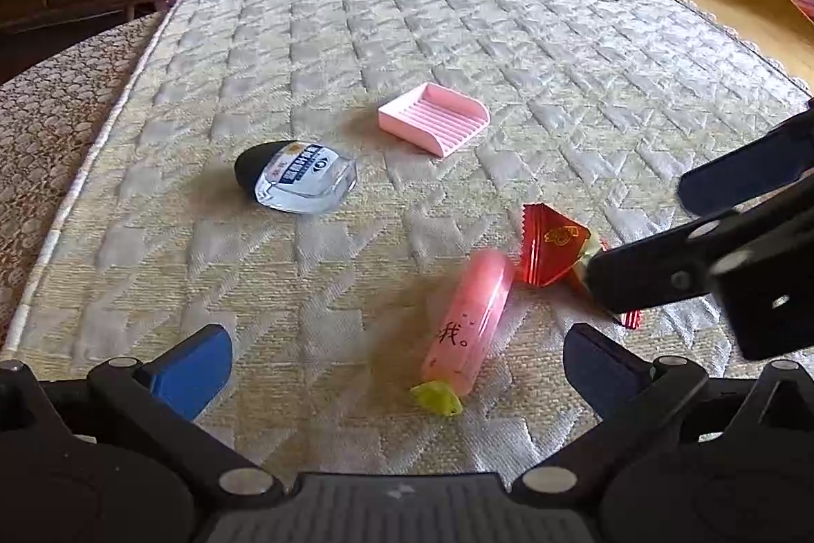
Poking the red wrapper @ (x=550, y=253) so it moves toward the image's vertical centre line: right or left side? Right.
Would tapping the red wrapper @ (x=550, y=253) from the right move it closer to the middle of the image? Yes.
